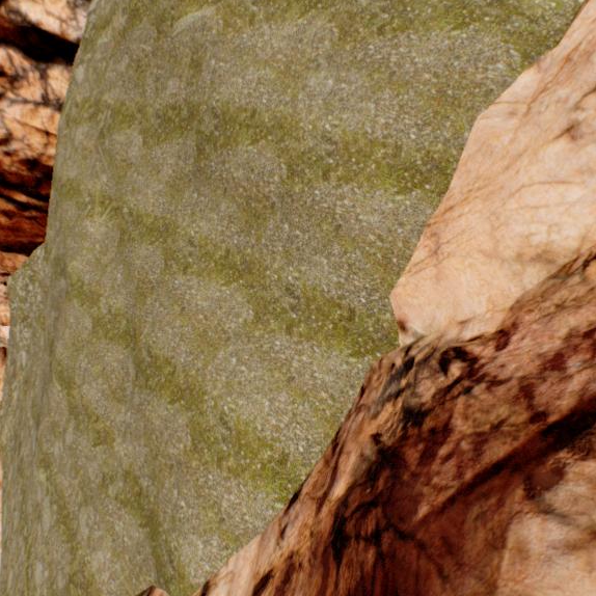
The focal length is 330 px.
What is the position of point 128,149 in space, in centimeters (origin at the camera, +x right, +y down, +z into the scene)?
(-562, -493, 1098)

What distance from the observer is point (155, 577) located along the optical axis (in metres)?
7.50

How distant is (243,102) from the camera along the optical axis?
774cm

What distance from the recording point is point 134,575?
7.95 meters

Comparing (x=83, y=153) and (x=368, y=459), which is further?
(x=83, y=153)

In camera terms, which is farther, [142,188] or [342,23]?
[142,188]

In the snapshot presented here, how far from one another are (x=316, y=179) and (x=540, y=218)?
3.88 metres

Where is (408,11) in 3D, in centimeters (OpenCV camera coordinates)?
(213, -551, 638)

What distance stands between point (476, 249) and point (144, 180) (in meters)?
9.52

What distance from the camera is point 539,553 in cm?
166

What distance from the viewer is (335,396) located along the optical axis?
6369mm

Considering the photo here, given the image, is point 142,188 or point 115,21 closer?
point 142,188

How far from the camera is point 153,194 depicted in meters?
9.90

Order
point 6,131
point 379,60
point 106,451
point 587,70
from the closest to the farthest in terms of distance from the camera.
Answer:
point 587,70, point 379,60, point 106,451, point 6,131

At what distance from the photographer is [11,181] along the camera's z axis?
18.5 meters

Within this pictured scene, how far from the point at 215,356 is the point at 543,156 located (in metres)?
6.71

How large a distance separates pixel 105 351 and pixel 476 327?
10328mm

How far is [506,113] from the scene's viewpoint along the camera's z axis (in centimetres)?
540

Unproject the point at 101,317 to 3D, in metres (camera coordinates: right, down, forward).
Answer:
(-6.43, 0.63, 10.84)

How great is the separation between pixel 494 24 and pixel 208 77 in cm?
635

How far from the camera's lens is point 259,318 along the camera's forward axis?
725cm

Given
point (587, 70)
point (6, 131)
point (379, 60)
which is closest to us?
point (587, 70)

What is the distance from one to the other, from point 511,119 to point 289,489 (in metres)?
7.37
